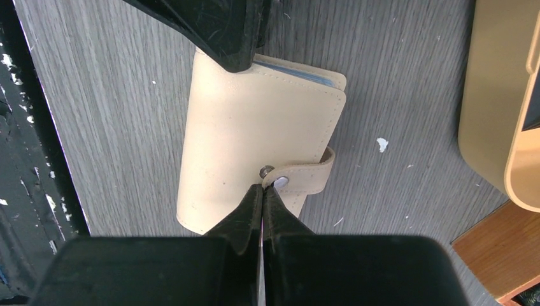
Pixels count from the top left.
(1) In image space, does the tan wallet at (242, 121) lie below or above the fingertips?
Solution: above
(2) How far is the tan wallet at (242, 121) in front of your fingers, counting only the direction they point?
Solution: 0.6 inches
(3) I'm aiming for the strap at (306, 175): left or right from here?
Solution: right
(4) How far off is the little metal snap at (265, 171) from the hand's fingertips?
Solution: 0.5 inches
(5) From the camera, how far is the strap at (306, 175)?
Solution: 5.6 inches
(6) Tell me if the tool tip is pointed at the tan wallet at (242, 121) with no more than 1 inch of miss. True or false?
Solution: false
